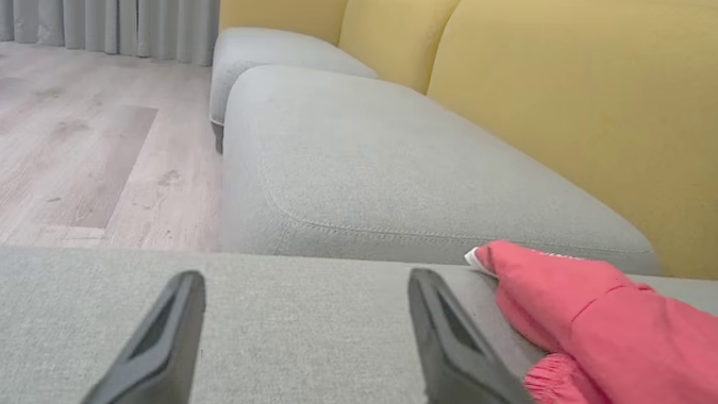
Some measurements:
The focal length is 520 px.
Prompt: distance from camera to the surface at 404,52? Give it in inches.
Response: Around 71.6 inches.

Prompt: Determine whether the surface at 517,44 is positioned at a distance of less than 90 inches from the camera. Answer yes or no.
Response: Yes.

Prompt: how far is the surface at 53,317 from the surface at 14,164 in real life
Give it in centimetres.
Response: Around 135.4 centimetres.

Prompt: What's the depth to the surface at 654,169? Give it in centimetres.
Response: Around 81.9 centimetres.

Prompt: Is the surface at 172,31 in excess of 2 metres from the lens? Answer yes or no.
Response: Yes.

